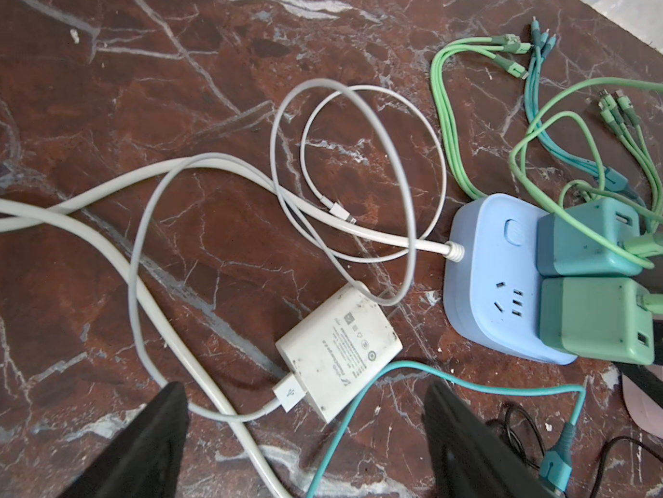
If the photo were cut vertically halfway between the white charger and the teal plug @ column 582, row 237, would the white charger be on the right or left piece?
Left.
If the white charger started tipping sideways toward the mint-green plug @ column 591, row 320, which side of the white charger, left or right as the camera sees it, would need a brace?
Right.
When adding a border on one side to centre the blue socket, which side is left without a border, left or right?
Left.
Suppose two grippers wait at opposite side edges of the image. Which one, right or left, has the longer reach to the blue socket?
Left.
